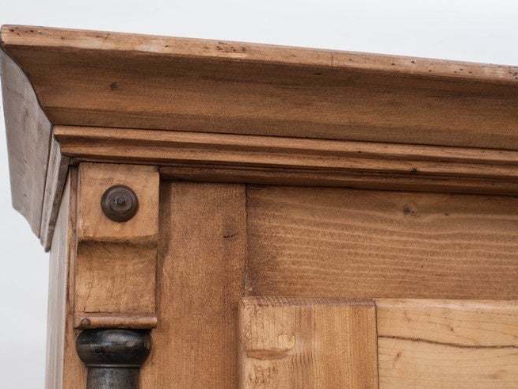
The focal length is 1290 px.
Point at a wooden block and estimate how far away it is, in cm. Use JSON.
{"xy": [116, 250], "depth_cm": 101.2}
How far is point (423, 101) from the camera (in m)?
1.021
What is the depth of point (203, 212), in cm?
105.4
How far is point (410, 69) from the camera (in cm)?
99.3
